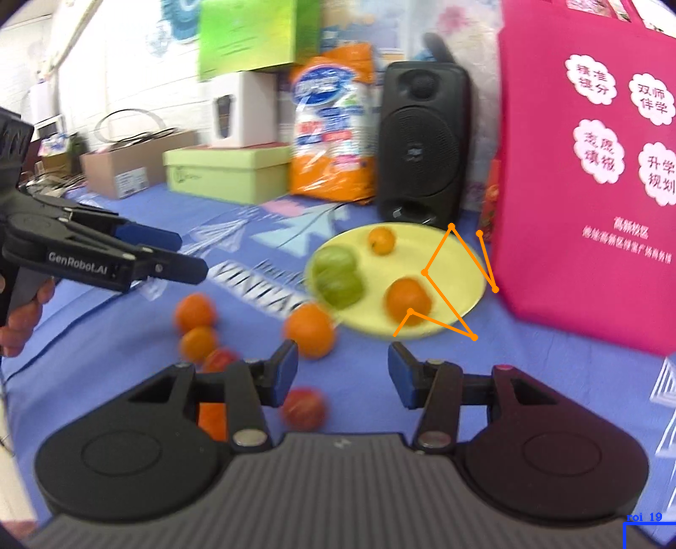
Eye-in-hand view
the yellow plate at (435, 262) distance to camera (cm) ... 35.1
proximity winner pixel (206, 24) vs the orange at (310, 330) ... orange at (310, 330)
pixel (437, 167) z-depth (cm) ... 36.6
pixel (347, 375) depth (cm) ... 23.5
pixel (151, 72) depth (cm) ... 70.7
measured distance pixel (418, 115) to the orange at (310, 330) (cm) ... 28.9
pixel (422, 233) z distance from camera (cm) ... 37.9
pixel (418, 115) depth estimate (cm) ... 34.9
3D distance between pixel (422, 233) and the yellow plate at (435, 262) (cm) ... 4.7
